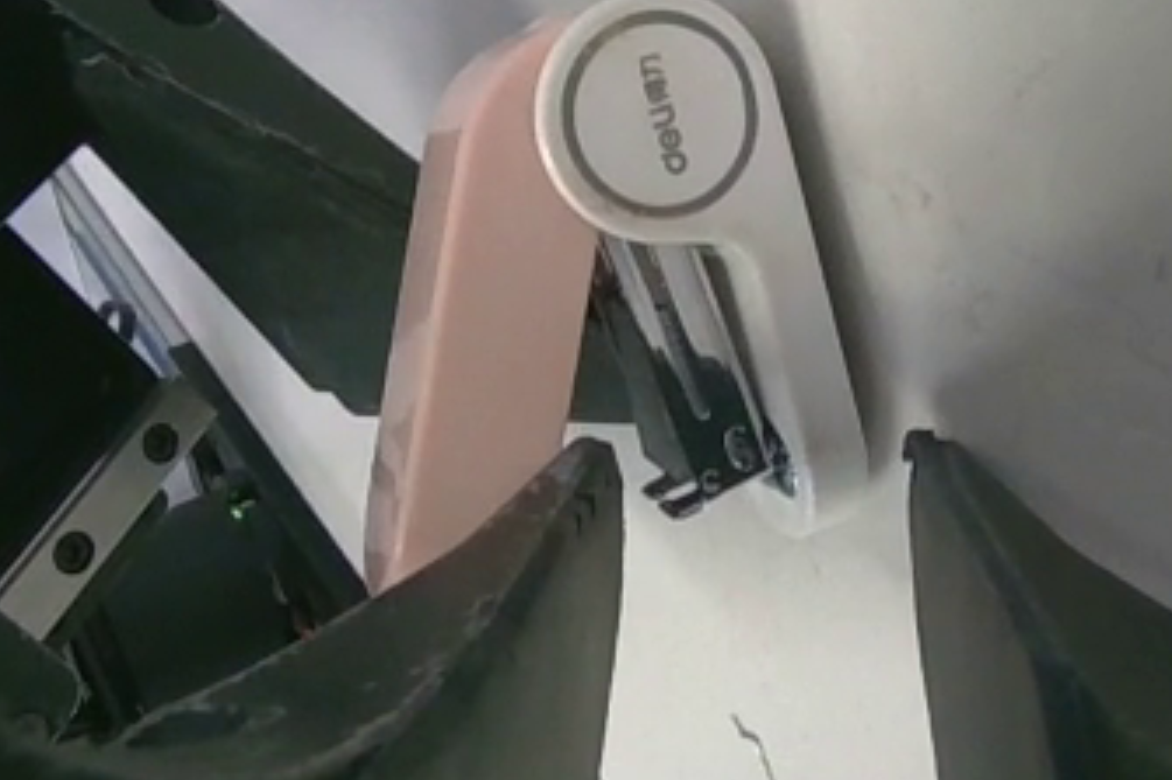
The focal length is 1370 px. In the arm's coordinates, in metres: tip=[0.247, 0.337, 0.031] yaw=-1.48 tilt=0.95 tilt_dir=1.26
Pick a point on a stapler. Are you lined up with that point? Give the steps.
Stapler: at (610, 183)
Where the gripper would land if it went straight down: (810, 441)
Offset right in the image ≈ -0.013 m
Offset up in the image ≈ 0.032 m
Image right, in the arm's axes = (cos(yaw), sin(yaw)) = (cos(-1.48), sin(-1.48)) = (0.091, -0.996)
Image up, in the arm's axes = (-sin(yaw), cos(yaw)) = (0.996, 0.091)
Move = offset right * image right + offset up * image up = -0.013 * (0.091, -0.996) + 0.032 * (0.996, 0.091) = (0.031, 0.016) m
Goal = tip + move = (0.247, 0.337) + (0.031, 0.016) = (0.278, 0.353) m
Distance to move = sqrt(0.031^2 + 0.016^2) = 0.035 m
Lined up (within 0.02 m)? 0.035 >= 0.02, so no
